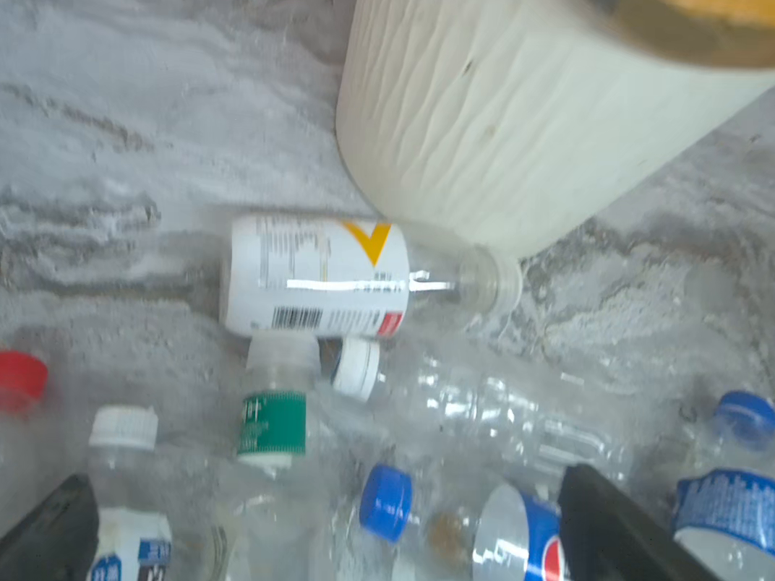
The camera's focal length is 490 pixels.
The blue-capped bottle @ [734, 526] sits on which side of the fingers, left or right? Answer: The blue-capped bottle @ [734, 526]? right.
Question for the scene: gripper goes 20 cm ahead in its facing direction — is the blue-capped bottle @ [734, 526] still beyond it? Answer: no
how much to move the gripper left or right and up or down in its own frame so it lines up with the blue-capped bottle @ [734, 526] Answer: It's 21.2 cm right and 15.7 cm down.
